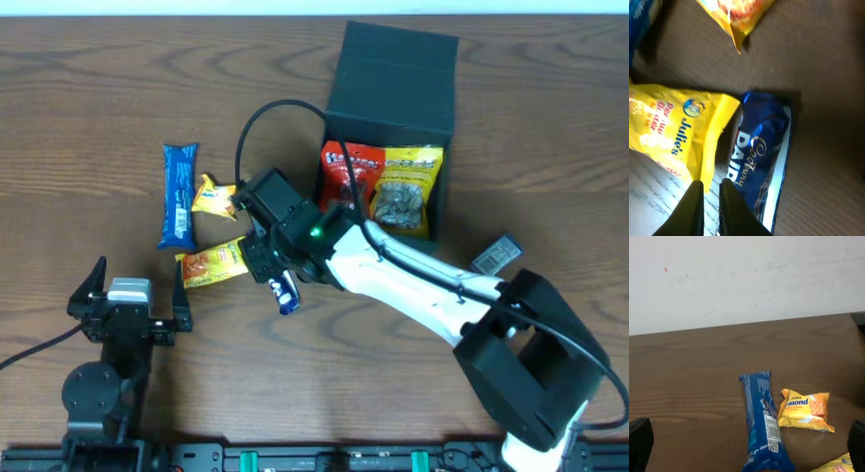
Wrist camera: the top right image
the point at 795,9/the dark blue Cadbury packet at 762,164 farther from lens ... The point at 795,9.
camera-to-point at 850,71 distance ... 0.146 m.
dist the dark blue Cadbury packet at 762,164 to the point at 770,177 ... 0.013 m.
camera depth of the point at 770,177 ... 0.133 m.
the point at 779,164 depth estimate ... 0.140 m.
the point at 826,169 range from camera ... 0.149 m.
